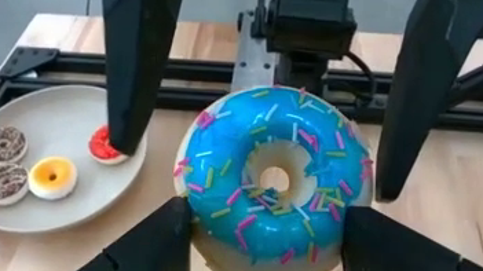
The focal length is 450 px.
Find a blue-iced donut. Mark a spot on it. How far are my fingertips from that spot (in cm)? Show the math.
Where the fingertips would meet: at (272, 219), depth: about 11.0 cm
Blue-iced donut: at (269, 233), depth: about 9.8 cm
Forward = object depth - fingertip depth = 9.8 - 11.0 = -1.2 cm
Right of the fingertips: about -0.2 cm
Down from the fingertips: about 0.1 cm
Straight-line distance = sqrt(forward^2 + right^2 + down^2) = sqrt((-1.2)^2 + (-0.2)^2 + 0.1^2) = 1.2 cm
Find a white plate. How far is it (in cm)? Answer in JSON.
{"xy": [57, 114], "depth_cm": 52.4}
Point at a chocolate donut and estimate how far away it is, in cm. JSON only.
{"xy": [2, 142], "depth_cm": 48.5}
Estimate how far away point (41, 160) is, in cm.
46.8
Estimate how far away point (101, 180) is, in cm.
46.7
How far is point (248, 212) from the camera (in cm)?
9.9
